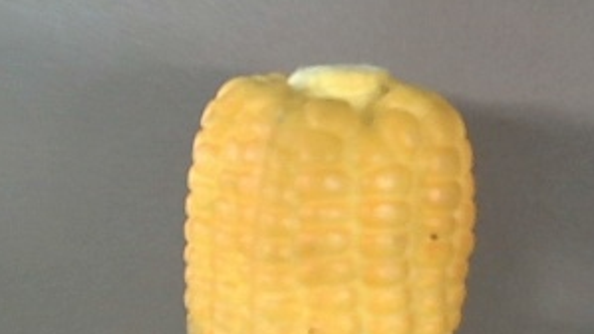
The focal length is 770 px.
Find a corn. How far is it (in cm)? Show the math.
Position in the image: (330, 189)
Endpoints: (187, 316), (459, 318)
Span in pixels = √((459 − 187)² + (318 − 316)²) = 272 px
Physical span ≈ 4.4 cm
Depth = focal length × physical span / span in pixels = 770 × 4.4 / 272 = 12.5 cm
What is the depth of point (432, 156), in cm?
11.9
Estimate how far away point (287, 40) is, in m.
0.204
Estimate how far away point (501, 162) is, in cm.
20.1
